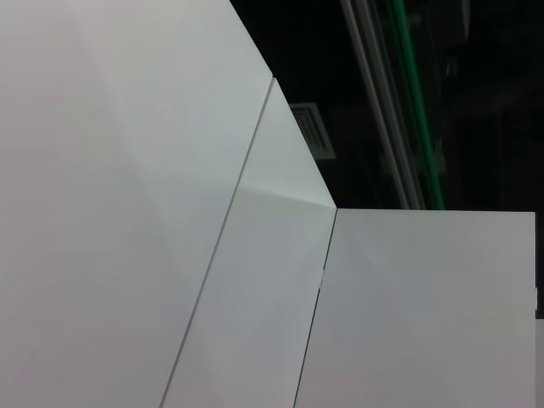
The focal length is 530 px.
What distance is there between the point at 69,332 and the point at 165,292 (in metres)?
0.133

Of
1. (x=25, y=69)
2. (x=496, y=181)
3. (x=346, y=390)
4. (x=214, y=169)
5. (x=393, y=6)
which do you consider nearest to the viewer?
(x=25, y=69)

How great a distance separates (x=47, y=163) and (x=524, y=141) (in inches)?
98.18

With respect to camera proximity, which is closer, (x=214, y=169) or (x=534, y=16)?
(x=214, y=169)

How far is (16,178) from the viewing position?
0.458 m

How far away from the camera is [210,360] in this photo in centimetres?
68.0

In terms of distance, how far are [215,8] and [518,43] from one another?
184.5 centimetres

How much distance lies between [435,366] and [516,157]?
2.020 m

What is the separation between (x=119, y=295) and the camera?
0.553 meters

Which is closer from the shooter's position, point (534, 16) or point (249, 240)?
point (249, 240)

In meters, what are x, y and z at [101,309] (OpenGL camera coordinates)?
(-0.168, -0.104, -0.531)

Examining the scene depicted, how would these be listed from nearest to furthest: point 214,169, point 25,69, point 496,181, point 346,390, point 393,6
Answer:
point 25,69 < point 214,169 < point 346,390 < point 393,6 < point 496,181

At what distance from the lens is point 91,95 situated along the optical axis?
0.533m

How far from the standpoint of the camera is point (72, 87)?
0.513 m

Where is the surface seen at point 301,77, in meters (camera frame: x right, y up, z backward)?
(0.128, 0.559, -2.375)

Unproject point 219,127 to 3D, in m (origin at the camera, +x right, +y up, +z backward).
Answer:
(-0.071, 0.104, -0.721)

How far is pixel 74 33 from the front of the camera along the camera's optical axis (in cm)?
51.8

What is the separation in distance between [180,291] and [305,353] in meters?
0.394

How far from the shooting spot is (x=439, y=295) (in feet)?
3.152

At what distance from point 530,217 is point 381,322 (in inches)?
13.48

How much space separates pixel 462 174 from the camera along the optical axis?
276.8 centimetres

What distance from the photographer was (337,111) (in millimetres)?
2498
